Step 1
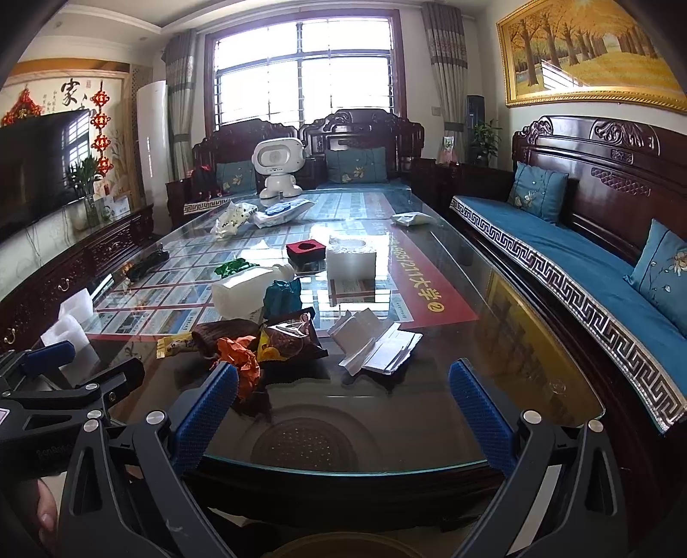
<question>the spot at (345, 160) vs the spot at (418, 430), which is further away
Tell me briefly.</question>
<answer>The spot at (345, 160) is deeper.</answer>
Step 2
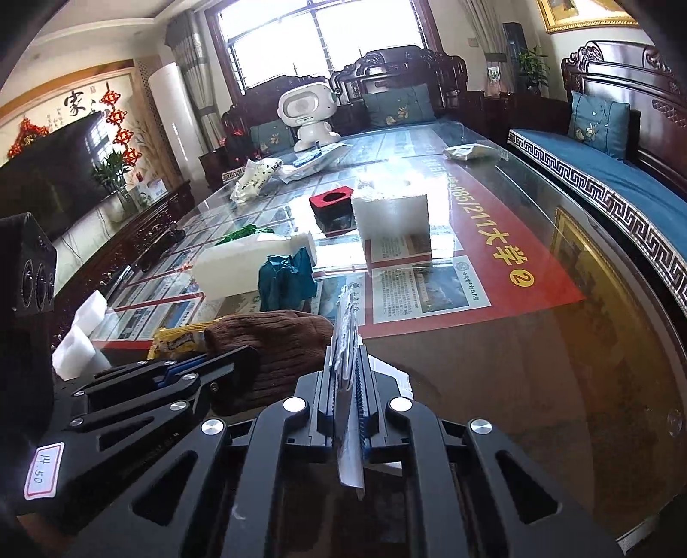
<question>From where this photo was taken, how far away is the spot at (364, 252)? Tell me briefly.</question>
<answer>29.0cm, roughly.</answer>
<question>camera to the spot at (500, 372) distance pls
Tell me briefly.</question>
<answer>Approximately 14.5cm.</answer>
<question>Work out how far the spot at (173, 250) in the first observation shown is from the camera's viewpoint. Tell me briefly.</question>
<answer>The depth is 65.0cm.</answer>
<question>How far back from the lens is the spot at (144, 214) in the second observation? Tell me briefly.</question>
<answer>140.8cm or so.</answer>
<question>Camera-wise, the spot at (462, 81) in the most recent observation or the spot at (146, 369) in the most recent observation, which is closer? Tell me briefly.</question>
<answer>The spot at (146, 369) in the most recent observation is closer.</answer>
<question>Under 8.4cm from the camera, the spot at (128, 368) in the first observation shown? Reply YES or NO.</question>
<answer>NO</answer>
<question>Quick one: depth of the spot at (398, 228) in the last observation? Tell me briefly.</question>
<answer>Around 28.6cm.</answer>
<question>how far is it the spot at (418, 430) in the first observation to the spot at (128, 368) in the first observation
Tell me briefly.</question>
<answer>They're about 22.6cm apart.</answer>
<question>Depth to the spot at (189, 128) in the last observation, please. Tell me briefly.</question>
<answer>Somewhere near 187.9cm.</answer>
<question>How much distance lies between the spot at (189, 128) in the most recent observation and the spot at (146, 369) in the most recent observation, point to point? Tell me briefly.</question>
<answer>Around 274.1cm, point to point.</answer>
